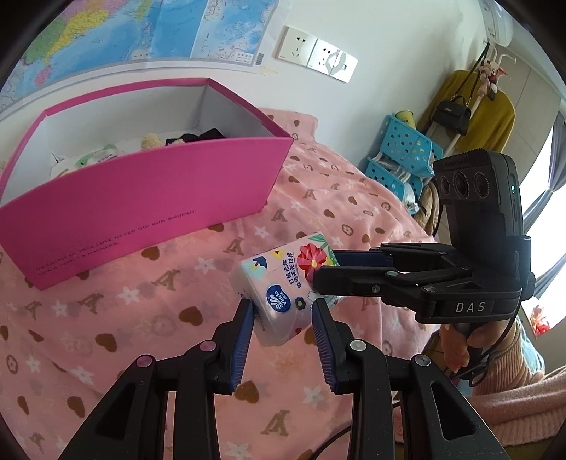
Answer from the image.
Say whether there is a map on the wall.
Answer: Yes, part of a map is visible on the wall.
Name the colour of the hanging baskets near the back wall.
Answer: The baskets are blue.
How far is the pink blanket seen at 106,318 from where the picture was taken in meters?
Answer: 0.127m
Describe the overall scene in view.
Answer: A black gripper reaches in from the right over a bed or similar surface with a patterned cover, holding a small white object with colourful flower designs. A large open box sits on the left, and a map and power sockets are on the wall behind. Blue baskets and hanging items are in the background, and a hand is visible at the gripper's handle.
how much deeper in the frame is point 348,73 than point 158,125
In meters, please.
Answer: 0.144m
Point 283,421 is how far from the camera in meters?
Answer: 0.127m
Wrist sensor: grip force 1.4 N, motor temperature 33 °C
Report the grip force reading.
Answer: 1.4 N
